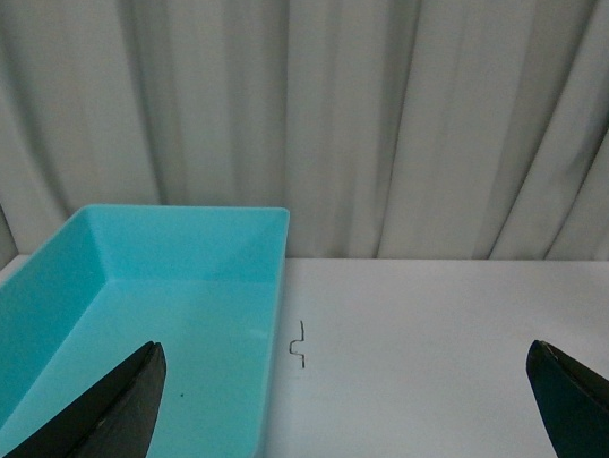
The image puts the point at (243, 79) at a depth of 19 in.
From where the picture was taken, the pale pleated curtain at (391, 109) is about 20 in away.
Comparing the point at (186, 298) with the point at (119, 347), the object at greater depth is the point at (186, 298).
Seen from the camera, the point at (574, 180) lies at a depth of 22 in.
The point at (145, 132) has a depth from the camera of 20 in.
